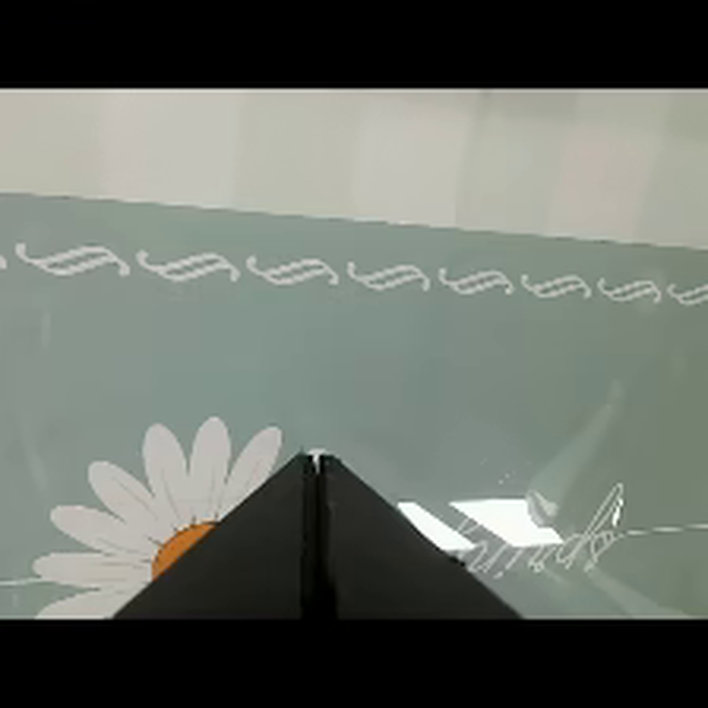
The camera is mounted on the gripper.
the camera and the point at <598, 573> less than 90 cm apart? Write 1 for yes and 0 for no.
1

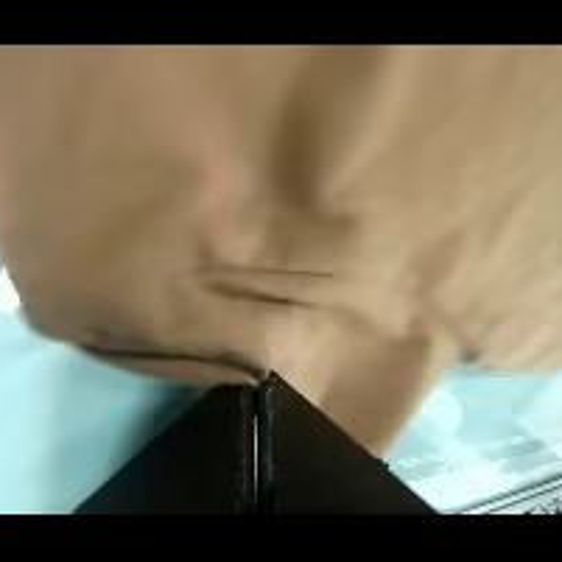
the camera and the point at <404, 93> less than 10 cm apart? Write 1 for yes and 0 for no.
0

